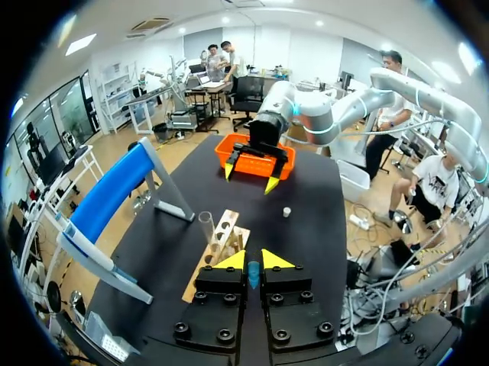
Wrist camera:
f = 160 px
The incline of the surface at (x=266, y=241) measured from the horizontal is 0°.
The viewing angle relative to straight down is 46°.
